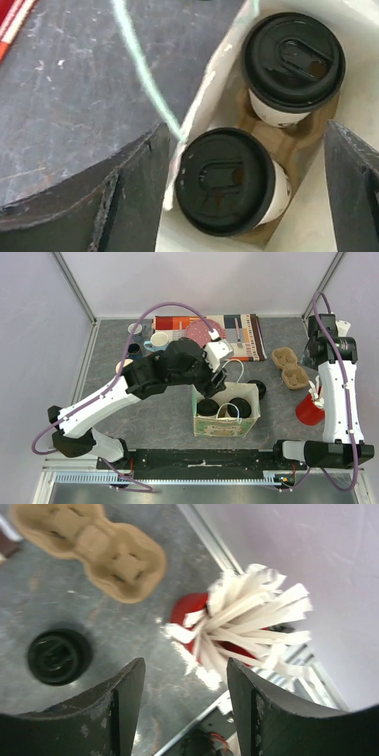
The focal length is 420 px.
Would you need to slide right to line up with the open paper bag at (372, 36)?
A) Yes B) No
Answer:
A) Yes
After going 10 cm forward, am I still short of the open paper bag at (372, 36)?
A) Yes B) No
Answer:
A) Yes
